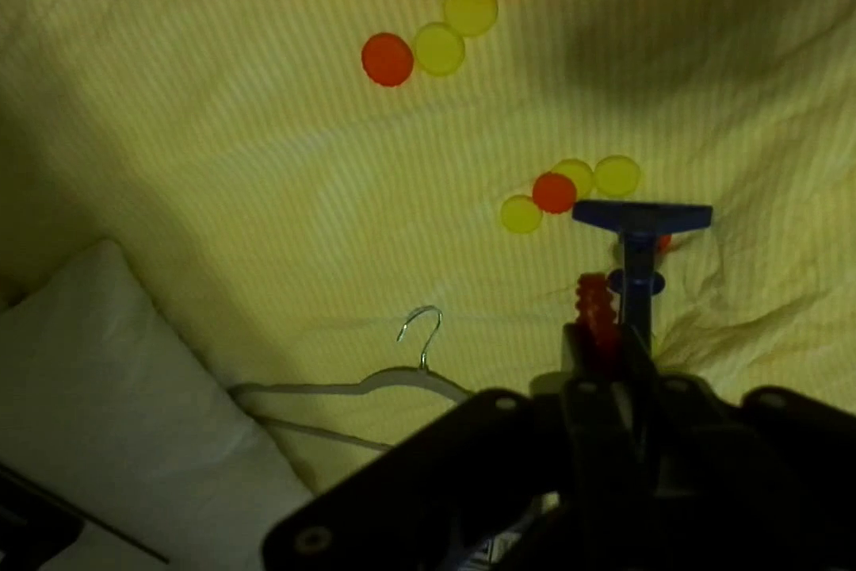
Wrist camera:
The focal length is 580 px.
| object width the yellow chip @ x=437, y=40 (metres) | 0.032 |
